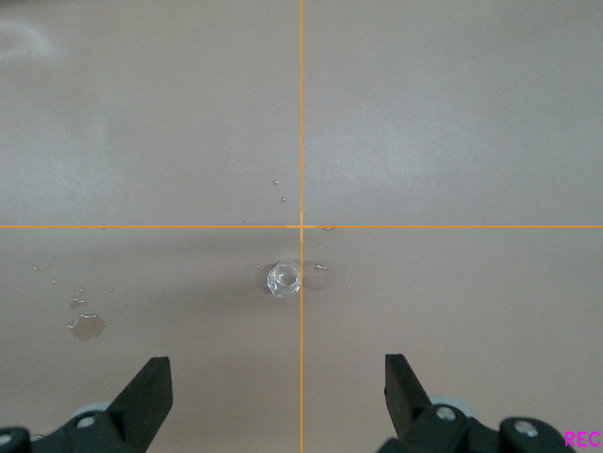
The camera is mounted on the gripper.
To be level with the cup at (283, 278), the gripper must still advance 442 mm.
